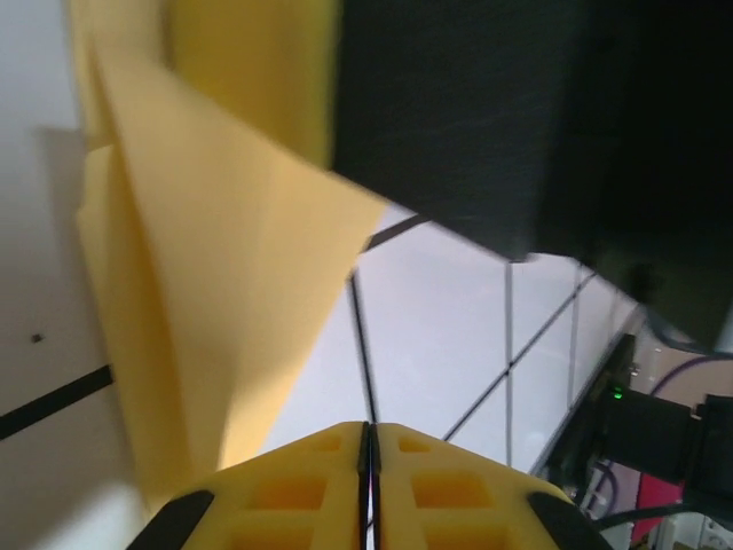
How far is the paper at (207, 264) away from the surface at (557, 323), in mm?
242 mm.
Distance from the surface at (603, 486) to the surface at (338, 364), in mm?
375 mm.
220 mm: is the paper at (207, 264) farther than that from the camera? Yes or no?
No.
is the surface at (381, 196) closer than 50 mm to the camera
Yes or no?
No.
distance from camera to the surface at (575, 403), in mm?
350 mm.
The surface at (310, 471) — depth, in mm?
71 mm.
